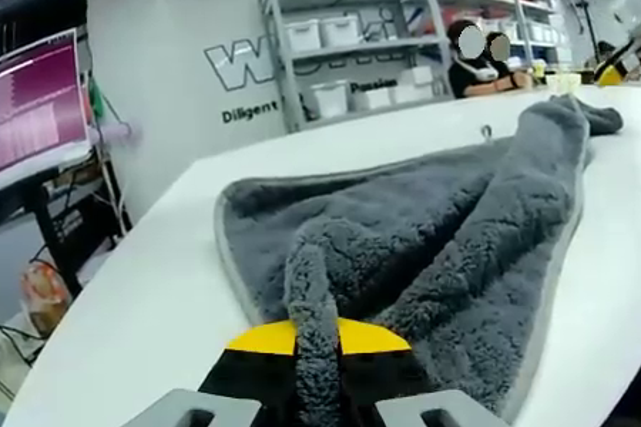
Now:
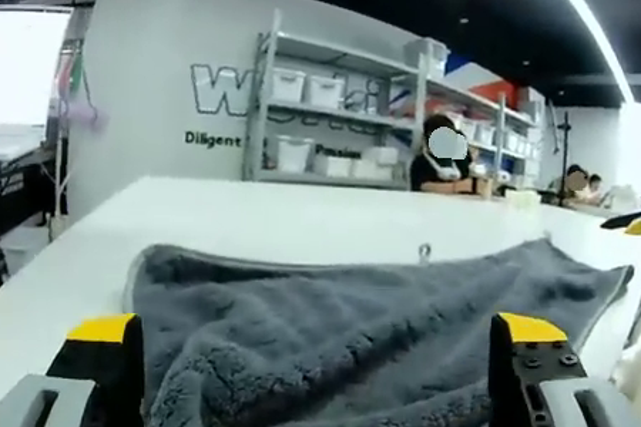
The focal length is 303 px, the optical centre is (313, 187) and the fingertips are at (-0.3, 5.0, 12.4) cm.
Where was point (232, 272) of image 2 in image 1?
[315, 189]
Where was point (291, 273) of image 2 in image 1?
[369, 177]
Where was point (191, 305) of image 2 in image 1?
[285, 222]
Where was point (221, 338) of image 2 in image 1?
[328, 219]
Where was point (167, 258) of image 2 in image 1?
[249, 191]
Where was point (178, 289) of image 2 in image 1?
[268, 218]
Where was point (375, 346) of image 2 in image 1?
[471, 196]
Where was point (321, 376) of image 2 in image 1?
[433, 229]
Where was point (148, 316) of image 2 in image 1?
[247, 247]
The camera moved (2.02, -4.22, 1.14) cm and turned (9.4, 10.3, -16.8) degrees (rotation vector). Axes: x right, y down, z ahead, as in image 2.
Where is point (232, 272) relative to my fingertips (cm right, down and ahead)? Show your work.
In image 1: (315, 189)
Lens distortion: too large to triangulate
Depth by eye ~ 28.6 cm
Right of the camera ~ -8.1 cm
Down from the camera ~ 8.5 cm
From the fingertips = (right, down, depth) - fingertips = (-8.1, 8.5, 28.6) - (-0.3, 5.0, 12.4) = (-7.8, 3.5, 16.2) cm
Is that point where the fingertips would close? no
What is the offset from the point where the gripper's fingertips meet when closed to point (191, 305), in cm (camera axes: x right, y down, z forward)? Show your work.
In image 1: (285, 222)
Lens distortion: too large to triangulate
Depth by eye ~ 21.1 cm
Right of the camera ~ -9.6 cm
Down from the camera ~ 9.3 cm
From the fingertips = (right, down, depth) - fingertips = (-9.6, 9.3, 21.1) - (-0.3, 5.0, 12.4) = (-9.3, 4.3, 8.7) cm
Is that point where the fingertips would close? no
